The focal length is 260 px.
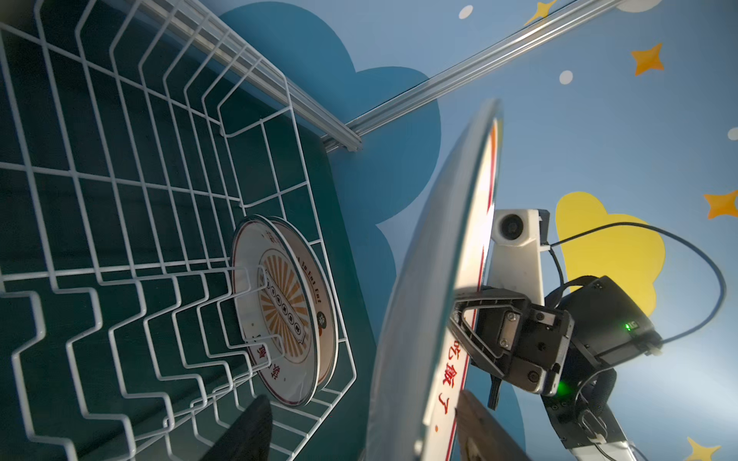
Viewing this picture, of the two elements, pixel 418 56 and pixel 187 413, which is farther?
pixel 418 56

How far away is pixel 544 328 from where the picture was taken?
21.3cm

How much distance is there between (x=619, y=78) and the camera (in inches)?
21.42

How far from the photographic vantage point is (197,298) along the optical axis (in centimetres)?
29.8

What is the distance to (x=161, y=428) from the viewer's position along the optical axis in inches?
9.58

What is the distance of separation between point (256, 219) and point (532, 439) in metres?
0.843

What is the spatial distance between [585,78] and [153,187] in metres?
0.814

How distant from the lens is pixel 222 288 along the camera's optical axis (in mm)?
328

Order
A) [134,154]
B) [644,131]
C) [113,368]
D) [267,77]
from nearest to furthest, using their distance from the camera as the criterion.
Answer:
[113,368] → [134,154] → [267,77] → [644,131]

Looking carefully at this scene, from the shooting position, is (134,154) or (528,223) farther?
(134,154)

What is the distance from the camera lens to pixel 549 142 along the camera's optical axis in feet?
1.956

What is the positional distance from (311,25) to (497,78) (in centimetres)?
46.0

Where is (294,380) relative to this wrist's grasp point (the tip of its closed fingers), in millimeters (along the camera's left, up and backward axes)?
(76, -80, -193)

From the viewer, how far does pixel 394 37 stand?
471 mm

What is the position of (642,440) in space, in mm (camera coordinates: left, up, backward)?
(-616, -381, -567)

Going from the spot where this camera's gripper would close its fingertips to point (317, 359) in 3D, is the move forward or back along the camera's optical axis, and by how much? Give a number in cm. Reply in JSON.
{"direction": "forward", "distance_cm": 14.9}

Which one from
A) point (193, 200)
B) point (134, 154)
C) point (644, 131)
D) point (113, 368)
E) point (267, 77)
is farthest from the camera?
point (644, 131)

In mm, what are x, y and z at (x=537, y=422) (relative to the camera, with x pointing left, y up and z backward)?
(-451, -406, -668)

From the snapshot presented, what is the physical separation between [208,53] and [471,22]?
47.3cm

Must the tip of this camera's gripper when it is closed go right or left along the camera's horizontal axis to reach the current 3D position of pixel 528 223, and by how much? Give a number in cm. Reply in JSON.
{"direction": "right", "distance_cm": 14.6}

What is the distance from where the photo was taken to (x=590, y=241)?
0.590 m

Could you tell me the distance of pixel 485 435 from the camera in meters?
0.071

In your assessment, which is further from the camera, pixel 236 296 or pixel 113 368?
pixel 236 296

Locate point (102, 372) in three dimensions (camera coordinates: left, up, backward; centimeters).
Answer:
(21.9, -9.2, -21.5)

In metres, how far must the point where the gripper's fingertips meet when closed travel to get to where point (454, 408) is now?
0.119

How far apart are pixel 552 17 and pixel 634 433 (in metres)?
0.862

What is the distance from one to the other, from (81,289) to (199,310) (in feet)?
0.334
